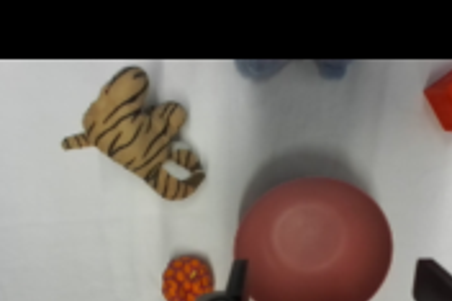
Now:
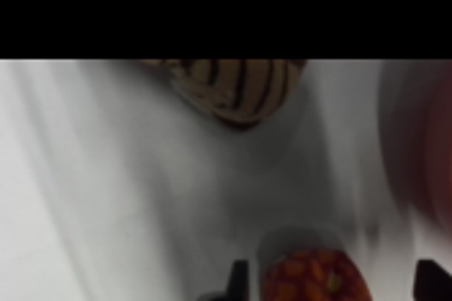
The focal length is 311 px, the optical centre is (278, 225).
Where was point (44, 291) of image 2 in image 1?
[70, 240]
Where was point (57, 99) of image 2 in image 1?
[101, 163]
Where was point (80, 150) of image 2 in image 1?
[105, 185]
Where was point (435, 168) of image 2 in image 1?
[238, 240]
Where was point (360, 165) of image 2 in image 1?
[227, 226]
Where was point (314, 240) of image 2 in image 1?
[199, 252]
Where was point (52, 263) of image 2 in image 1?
[78, 228]
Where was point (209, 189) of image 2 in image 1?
[156, 216]
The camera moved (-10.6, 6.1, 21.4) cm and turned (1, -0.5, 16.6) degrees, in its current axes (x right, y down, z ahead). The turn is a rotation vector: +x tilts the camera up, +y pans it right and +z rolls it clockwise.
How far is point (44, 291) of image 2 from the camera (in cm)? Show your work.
In image 1: (70, 240)
Lens distortion: small
Without the rotation = (70, 240) rotated by (-1, 0.5, -16.6) degrees = (87, 304)
Shift in x = 87 - 44 = 43 px
Pixels from centre = 87 - 278 = -191 px
Depth = (focal length * move right - pixels from centre * move ahead) / shift = (311 * (-10.6) - (-191) * 21.4) / 43 = (-3296.6 - (-4087.4)) / 43 = 790.8 / 43 = 18.4 cm
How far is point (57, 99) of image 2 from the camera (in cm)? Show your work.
In image 1: (101, 163)
Lens distortion: small
Without the rotation = (101, 163) rotated by (-1, 0.5, -16.6) degrees = (95, 221)
Shift in y = 221 - 99 = 122 px
Pixels from centre = 221 - 225 = -4 px
Depth = (focal length * move down - pixels from centre * move ahead) / shift = (311 * 6.1 - (-4) * 21.4) / 122 = (1897.1 - (-85.6)) / 122 = 1982.7 / 122 = 16.3 cm
